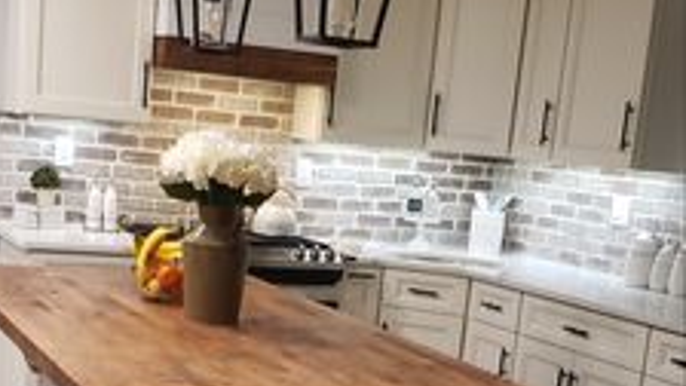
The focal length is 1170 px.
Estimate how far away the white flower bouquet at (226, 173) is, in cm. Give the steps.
Opposite edges: (159, 163), (278, 173)
True size ≈ 27.9 cm
Size in pixels = √((278 − 159)² + (173 − 163)²) = 119 px
Distance = focal length × true size ÷ size in pixels = 1170 × 27.9 ÷ 119 = 274.3 cm
